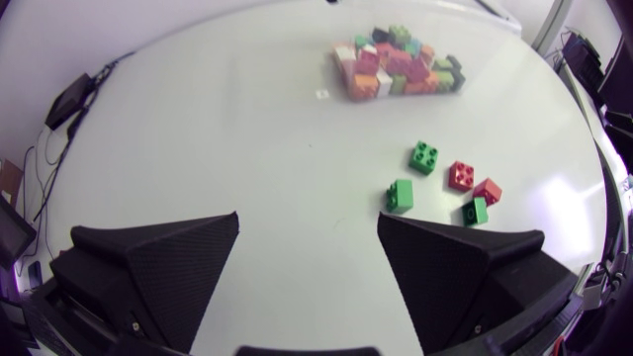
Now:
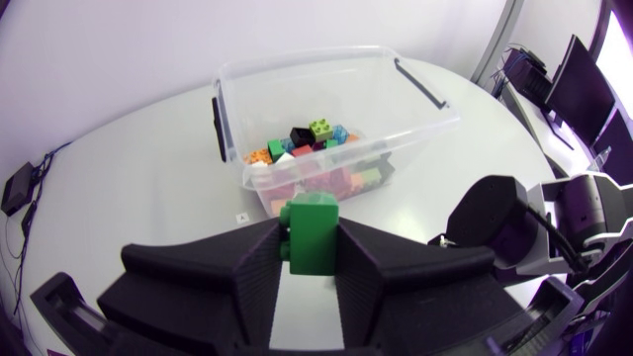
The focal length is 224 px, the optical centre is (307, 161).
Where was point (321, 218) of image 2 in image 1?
moved
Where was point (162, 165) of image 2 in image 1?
[242, 53]
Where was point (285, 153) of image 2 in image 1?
[367, 44]
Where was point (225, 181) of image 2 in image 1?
[307, 65]
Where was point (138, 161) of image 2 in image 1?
[216, 52]
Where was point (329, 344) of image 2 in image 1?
hidden
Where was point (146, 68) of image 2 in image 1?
out of view
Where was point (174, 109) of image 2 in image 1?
[254, 16]
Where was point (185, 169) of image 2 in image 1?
[266, 56]
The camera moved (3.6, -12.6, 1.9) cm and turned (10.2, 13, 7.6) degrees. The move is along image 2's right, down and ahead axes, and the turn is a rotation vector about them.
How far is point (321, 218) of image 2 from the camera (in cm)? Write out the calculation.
In image 1: it moved, so can't triangulate
Depth ≈ 9.3 cm
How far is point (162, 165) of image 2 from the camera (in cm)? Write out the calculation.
In image 1: (242, 53)
Lens distortion: too large to triangulate
Depth ≈ 36.3 cm
